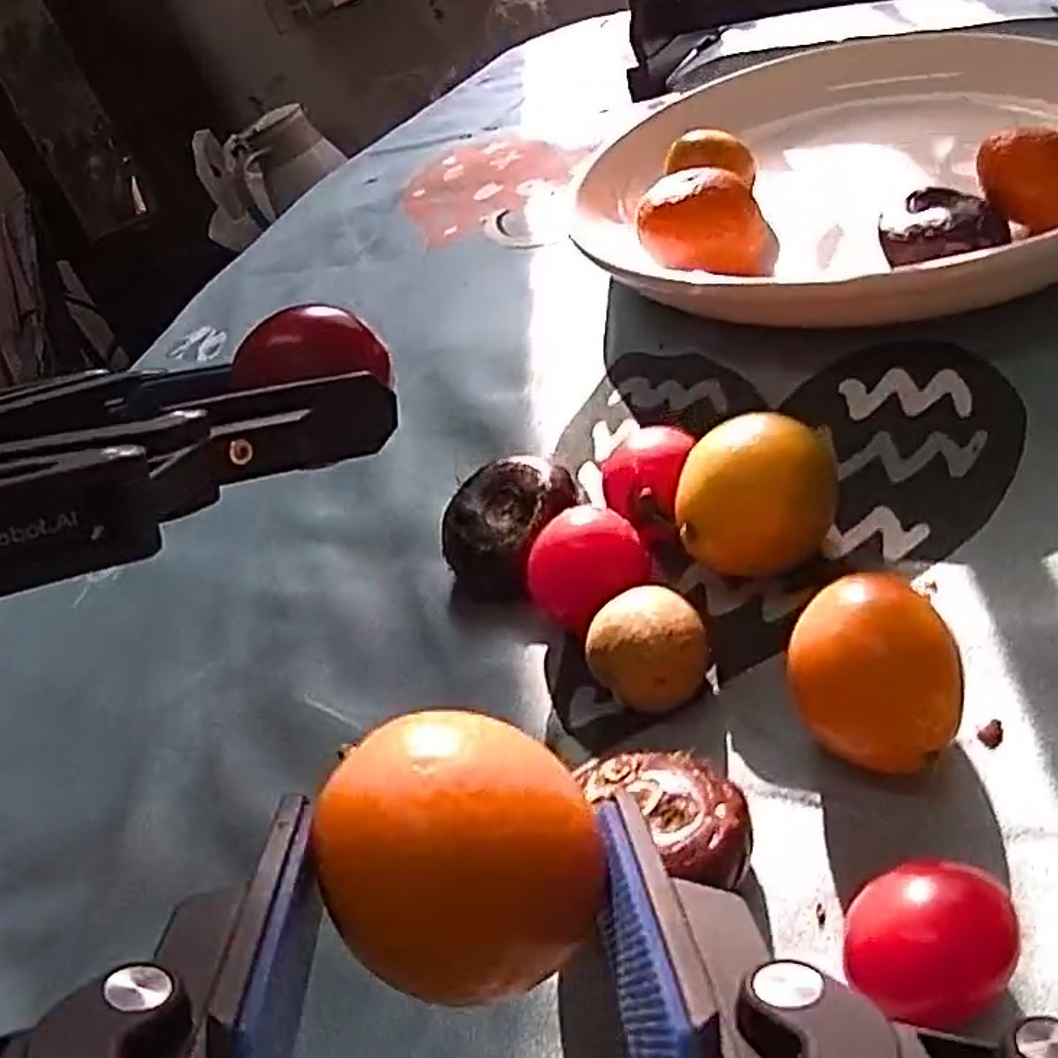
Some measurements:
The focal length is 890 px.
### Depth reading at the orange at (449, 835), in centimeters? Leave out the unit.
10.4

### Can you tell how far the small brownish-yellow fruit at (650, 646) is from the camera, in centimeters? Leave out the unit.
19.0

### How far is it from the white plate at (851, 123) over to the orange at (449, 835), in centimeters? Leave out the unit.
39.8

### Say the depth of the white plate. (Unit: centimeters) Leave out the unit.
35.1

